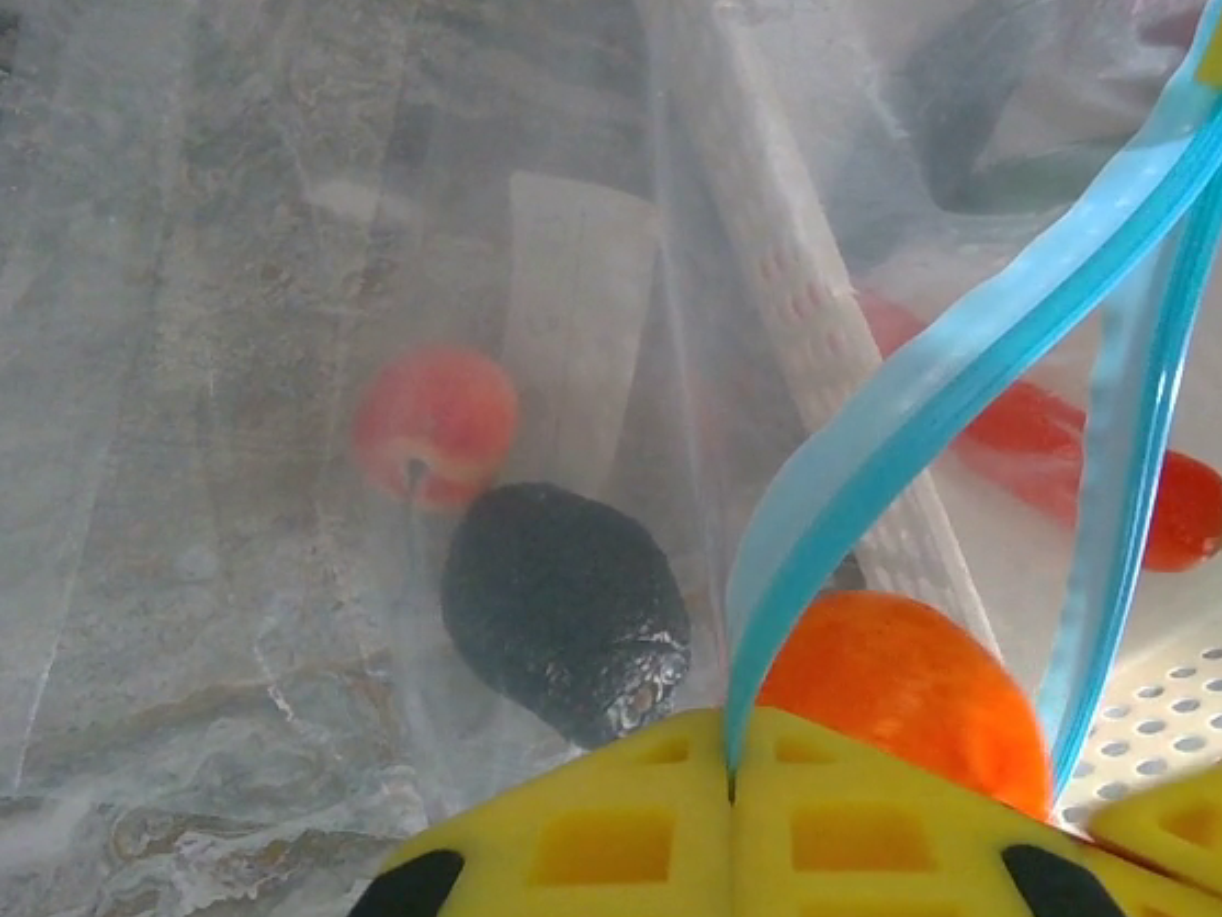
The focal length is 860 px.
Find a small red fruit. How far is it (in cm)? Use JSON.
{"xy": [435, 409], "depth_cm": 25.9}
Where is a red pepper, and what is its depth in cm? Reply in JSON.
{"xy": [1021, 444], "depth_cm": 29.0}
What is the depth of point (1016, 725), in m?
0.130
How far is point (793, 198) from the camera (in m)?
0.207
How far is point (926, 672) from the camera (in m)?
0.131
